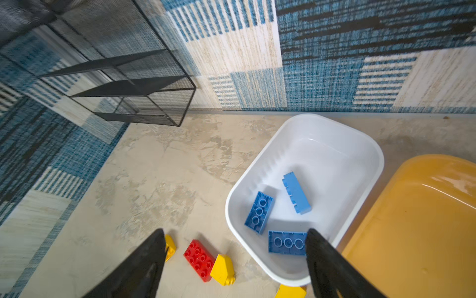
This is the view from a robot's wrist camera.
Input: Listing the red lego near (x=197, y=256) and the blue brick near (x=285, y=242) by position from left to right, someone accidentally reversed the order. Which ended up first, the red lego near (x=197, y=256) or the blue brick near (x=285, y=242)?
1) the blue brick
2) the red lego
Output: 1
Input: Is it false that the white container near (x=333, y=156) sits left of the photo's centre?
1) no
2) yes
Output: 2
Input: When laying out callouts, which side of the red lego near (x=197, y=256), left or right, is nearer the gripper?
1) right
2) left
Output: 1
